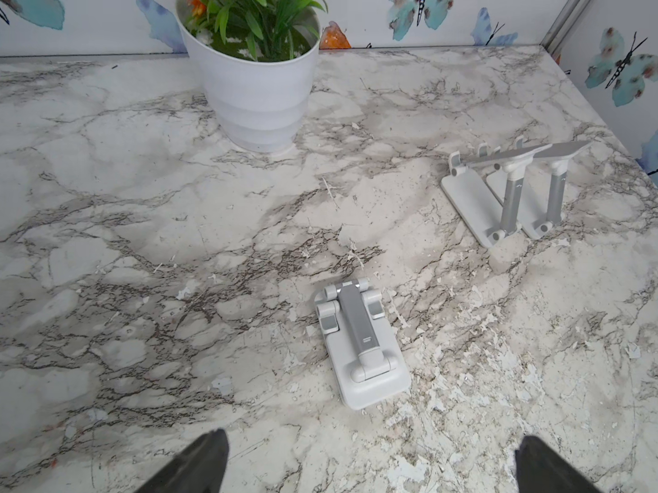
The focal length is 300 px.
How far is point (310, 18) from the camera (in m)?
0.289
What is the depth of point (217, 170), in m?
0.345
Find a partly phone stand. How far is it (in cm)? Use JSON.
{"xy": [372, 374], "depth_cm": 26.5}
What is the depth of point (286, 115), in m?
0.324
